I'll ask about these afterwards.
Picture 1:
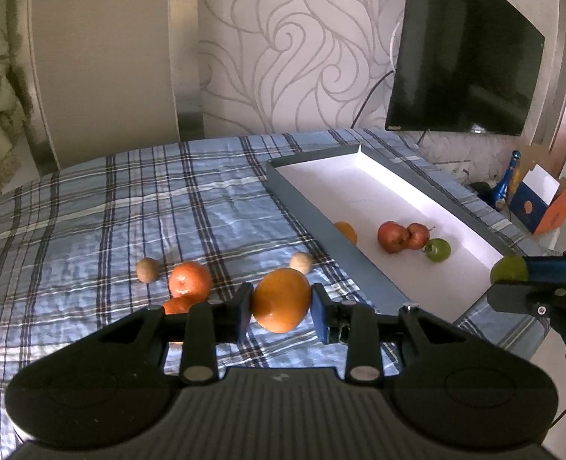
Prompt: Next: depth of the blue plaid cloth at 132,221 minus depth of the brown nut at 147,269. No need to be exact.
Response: Roughly 8 cm farther from the camera.

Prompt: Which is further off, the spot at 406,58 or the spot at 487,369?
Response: It's the spot at 406,58.

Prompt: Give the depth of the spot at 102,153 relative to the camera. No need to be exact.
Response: I'd estimate 48 cm.

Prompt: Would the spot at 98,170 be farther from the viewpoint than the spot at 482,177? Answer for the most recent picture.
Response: Nope.

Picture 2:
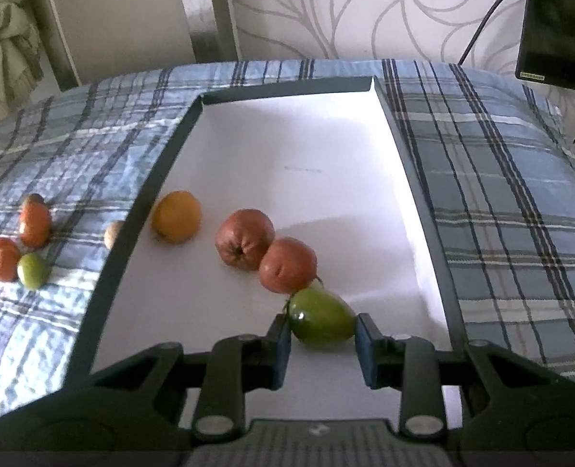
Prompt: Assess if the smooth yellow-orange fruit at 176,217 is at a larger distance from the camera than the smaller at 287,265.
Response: Yep.

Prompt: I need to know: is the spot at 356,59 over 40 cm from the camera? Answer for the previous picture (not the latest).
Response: Yep.

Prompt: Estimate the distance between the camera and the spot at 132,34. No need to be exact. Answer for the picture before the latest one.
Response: It's roughly 36 cm from the lens.

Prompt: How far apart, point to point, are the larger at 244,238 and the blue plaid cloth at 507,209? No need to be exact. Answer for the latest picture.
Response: Around 19 cm, point to point.

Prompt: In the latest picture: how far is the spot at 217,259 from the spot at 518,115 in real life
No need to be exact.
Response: Around 33 cm, point to point.

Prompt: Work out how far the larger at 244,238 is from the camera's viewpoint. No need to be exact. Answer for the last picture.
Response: I'd estimate 20 cm.

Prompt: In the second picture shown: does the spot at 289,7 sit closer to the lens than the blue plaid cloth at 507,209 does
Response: Nope.

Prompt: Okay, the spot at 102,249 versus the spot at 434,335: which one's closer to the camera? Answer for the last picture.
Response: Going with the spot at 434,335.

